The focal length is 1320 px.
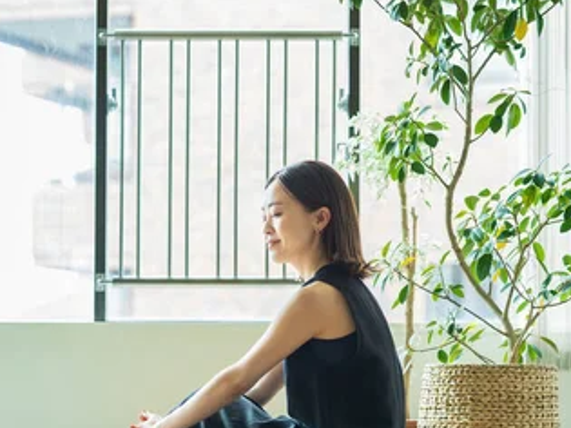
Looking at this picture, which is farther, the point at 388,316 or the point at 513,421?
the point at 388,316

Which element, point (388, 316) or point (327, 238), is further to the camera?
point (388, 316)

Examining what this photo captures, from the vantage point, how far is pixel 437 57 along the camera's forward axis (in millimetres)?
4118

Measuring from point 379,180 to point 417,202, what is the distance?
0.54 meters

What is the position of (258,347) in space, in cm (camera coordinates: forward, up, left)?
(318, -32, 7)

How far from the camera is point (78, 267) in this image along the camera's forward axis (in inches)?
186

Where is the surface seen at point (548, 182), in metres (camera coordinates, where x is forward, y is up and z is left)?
(3.93, 0.09, -0.78)

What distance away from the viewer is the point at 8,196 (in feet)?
15.5

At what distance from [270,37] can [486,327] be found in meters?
1.29

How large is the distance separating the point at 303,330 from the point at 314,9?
1.93m

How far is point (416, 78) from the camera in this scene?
14.7 feet

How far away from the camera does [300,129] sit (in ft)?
15.9

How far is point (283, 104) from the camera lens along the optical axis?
15.8 feet

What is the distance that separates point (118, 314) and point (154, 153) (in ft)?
1.97

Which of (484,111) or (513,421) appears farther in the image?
(484,111)

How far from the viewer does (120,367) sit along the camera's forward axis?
14.8ft

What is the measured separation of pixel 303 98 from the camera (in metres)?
4.84

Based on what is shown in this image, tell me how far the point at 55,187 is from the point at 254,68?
2.77 ft

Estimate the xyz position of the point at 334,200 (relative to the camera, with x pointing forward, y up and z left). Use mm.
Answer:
(3331, 34, -124)

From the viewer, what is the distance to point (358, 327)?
3201mm

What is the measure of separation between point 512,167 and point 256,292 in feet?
3.36
